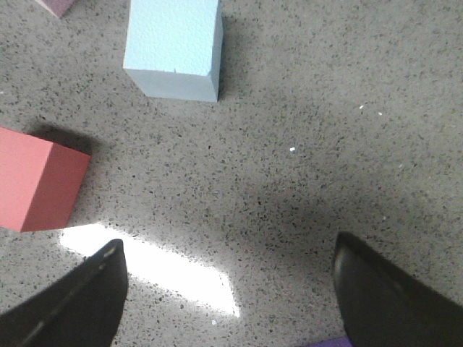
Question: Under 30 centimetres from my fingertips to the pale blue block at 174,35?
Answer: yes

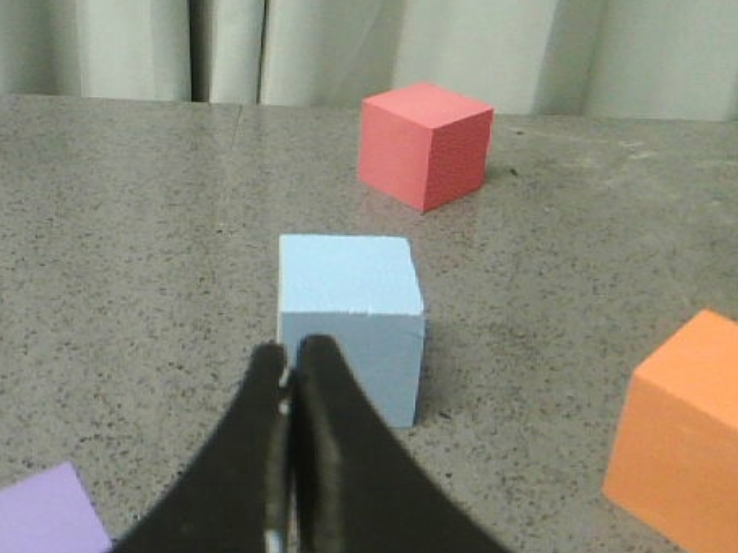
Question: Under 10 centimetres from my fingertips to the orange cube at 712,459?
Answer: no

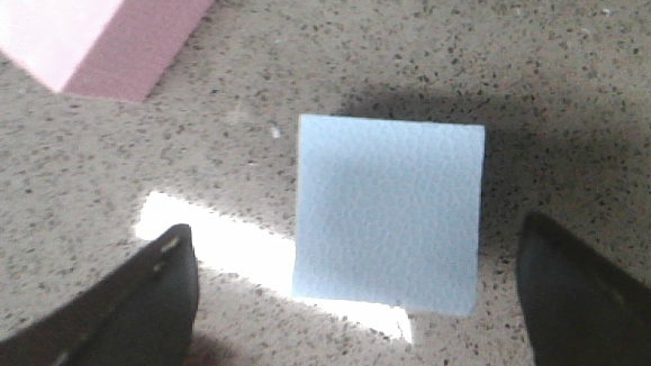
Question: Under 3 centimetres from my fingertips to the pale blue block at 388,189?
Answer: no

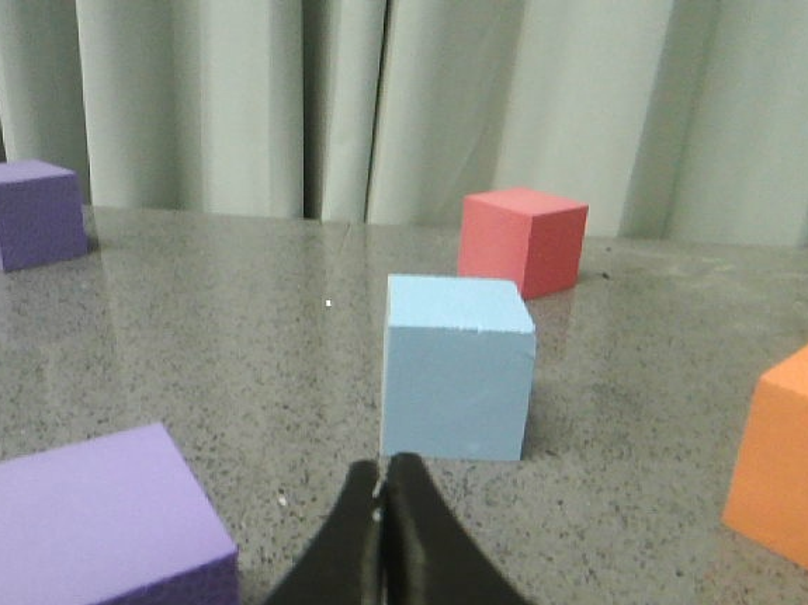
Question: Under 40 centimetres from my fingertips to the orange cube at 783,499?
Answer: yes

